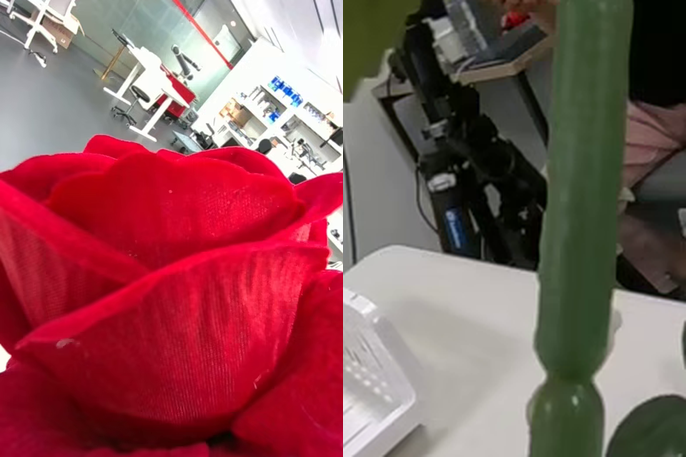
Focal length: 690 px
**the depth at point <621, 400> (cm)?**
51.2 cm.

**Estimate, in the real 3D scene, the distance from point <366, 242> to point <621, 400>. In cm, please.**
206.1 cm.

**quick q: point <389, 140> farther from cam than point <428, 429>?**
Yes.

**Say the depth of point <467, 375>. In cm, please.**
63.4 cm.

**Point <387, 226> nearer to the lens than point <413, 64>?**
No.

